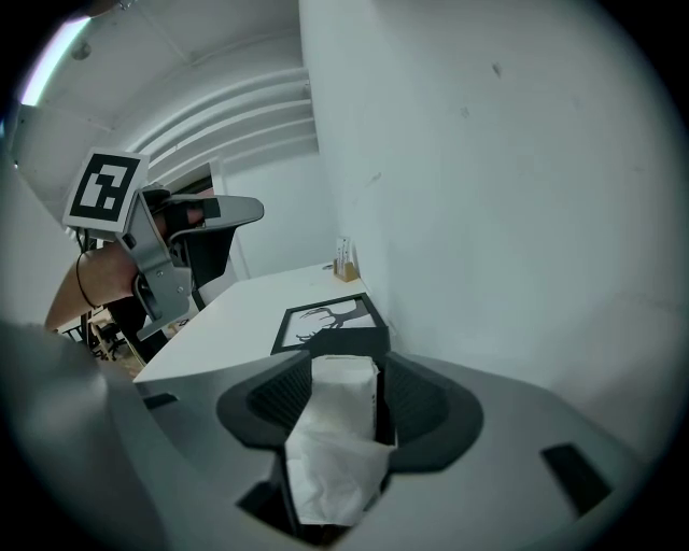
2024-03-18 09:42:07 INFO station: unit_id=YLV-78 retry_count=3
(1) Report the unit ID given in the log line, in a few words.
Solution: YLV-78
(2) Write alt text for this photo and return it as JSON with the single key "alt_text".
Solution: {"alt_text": "Fisheye view from a gripper holding a white object near a white wall, with a framed picture on a white table and a second gripper bearing a square black-and-white marker at left."}
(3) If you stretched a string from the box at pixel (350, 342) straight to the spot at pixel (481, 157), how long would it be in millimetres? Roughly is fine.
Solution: 254 millimetres.
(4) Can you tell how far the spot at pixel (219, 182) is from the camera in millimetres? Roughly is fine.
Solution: 1045 millimetres.
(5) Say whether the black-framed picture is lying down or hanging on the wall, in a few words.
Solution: Lying on the table
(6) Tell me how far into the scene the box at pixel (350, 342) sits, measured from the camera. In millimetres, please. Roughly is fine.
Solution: 237 millimetres.
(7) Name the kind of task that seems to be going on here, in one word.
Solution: Grasping
